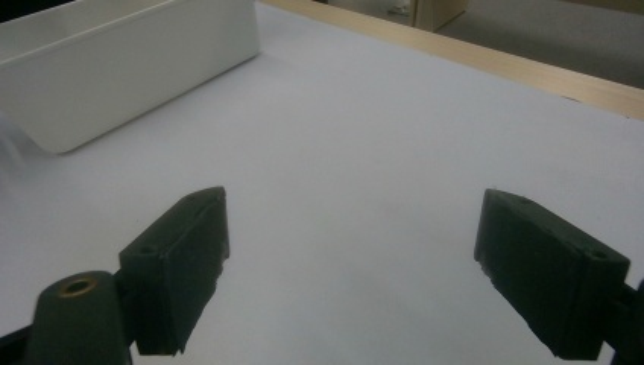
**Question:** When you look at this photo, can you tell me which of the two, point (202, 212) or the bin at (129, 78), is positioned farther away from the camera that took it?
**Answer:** the bin at (129, 78)

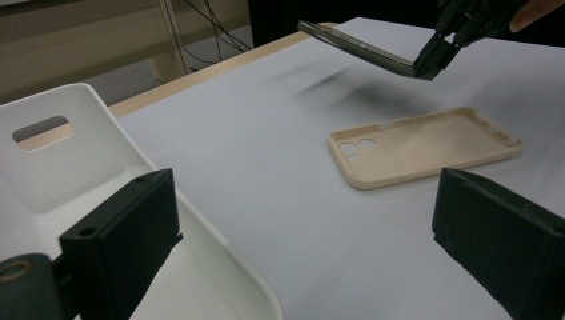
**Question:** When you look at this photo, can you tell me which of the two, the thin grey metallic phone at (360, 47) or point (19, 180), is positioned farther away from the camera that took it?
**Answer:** the thin grey metallic phone at (360, 47)

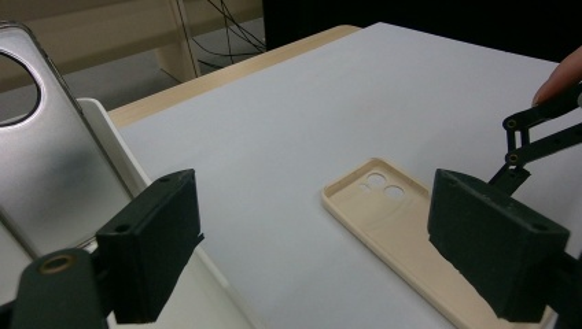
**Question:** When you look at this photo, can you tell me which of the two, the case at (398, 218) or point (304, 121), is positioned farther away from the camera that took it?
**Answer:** point (304, 121)

